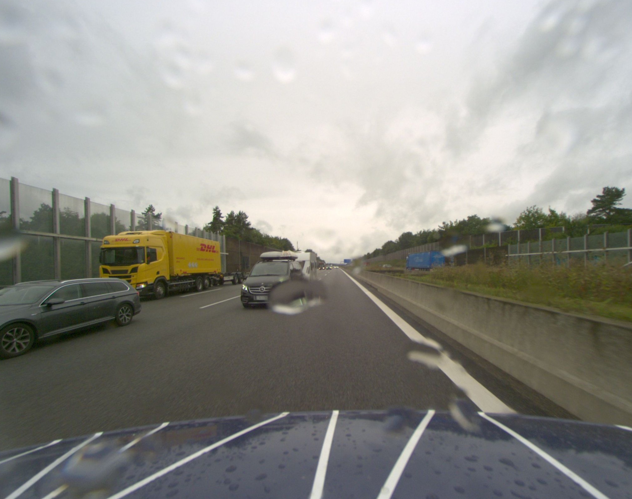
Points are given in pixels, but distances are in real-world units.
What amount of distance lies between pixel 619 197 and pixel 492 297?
252 ft

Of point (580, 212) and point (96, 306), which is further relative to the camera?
point (580, 212)

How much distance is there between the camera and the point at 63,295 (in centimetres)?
706

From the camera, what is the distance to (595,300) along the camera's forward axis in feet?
15.2

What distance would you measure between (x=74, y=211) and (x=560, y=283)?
23663mm

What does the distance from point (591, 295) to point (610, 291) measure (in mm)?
343

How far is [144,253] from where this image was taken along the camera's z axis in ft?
58.1

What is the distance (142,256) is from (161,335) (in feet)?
39.7

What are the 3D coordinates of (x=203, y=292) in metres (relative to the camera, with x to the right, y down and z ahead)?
(-8.00, 3.19, 20.90)

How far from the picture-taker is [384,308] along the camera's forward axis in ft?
33.2

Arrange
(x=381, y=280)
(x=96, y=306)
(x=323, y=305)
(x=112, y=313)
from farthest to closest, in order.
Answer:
(x=381, y=280)
(x=323, y=305)
(x=112, y=313)
(x=96, y=306)

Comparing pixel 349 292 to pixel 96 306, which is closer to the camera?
pixel 96 306

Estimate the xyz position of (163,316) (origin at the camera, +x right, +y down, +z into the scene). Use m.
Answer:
(-5.64, 2.53, 10.88)

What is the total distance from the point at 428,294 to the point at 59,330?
8654 millimetres

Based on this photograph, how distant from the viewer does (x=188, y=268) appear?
776 inches

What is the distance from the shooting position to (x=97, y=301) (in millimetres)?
7847

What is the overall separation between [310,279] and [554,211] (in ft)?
230

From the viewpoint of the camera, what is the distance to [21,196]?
15746mm

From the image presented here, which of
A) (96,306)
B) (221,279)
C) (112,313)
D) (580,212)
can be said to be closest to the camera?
(96,306)

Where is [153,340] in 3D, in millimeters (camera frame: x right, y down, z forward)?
(-3971, 2254, 7159)

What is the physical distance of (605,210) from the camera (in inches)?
2191

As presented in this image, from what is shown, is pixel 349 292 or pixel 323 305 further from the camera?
pixel 349 292

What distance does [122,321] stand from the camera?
846 cm
